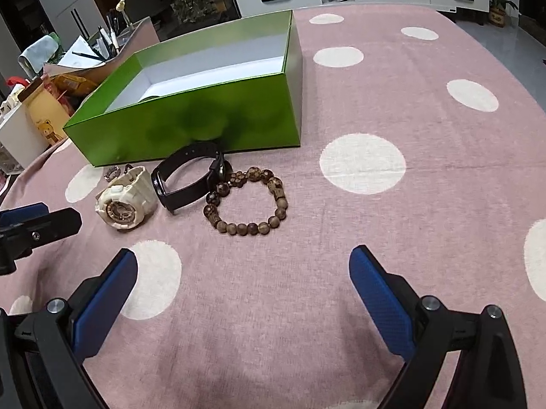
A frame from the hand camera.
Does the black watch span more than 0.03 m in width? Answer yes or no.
Yes.
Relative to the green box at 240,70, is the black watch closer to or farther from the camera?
Closer.
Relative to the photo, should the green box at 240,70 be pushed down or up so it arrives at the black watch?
Down.
